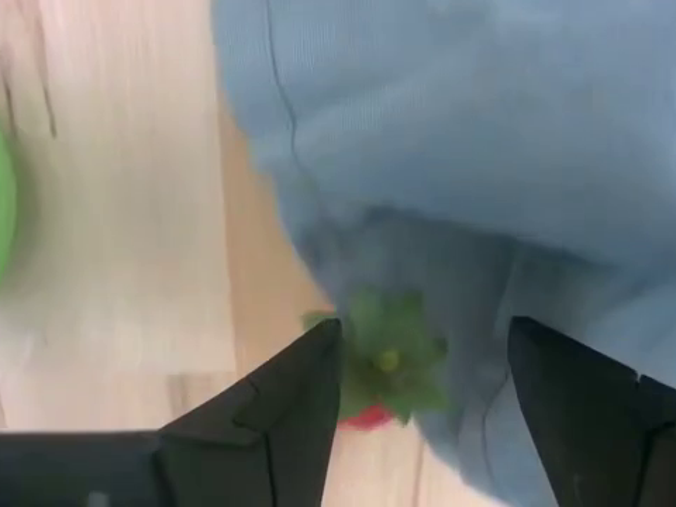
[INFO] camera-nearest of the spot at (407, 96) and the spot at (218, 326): the spot at (407, 96)
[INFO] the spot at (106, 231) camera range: 13.7 cm
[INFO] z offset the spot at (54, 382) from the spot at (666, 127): 4.4 cm
